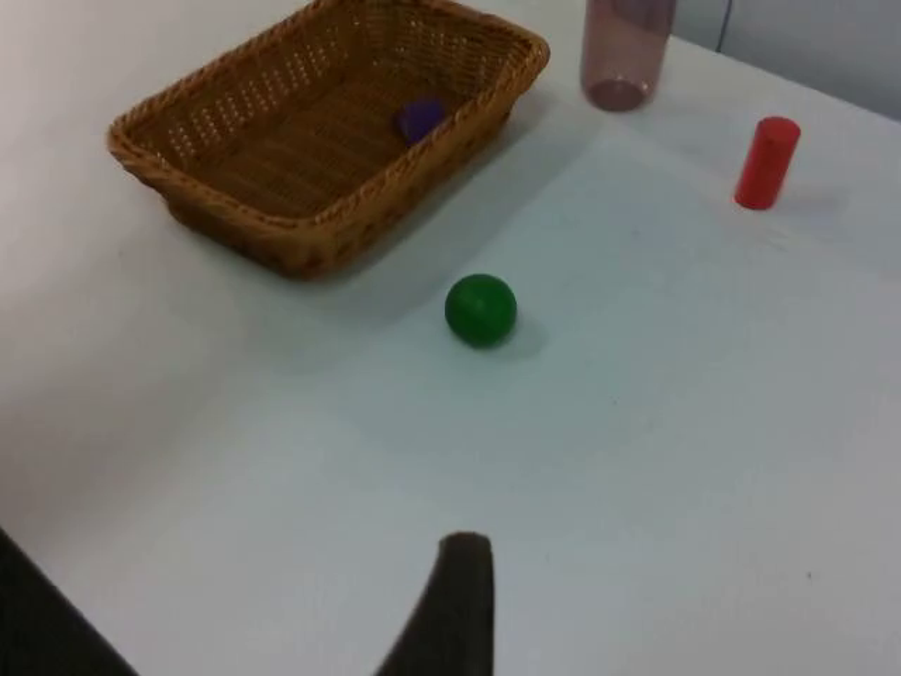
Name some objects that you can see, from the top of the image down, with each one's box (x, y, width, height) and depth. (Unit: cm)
- brown wicker basket: [108, 0, 441, 277]; 65.9 cm
- purple object: [581, 0, 96, 111]; 66.3 cm
- purple object: [397, 97, 48, 49]; 64.3 cm
- red cylinder: [735, 117, 66, 93]; 58.1 cm
- green ball: [445, 275, 72, 73]; 51.6 cm

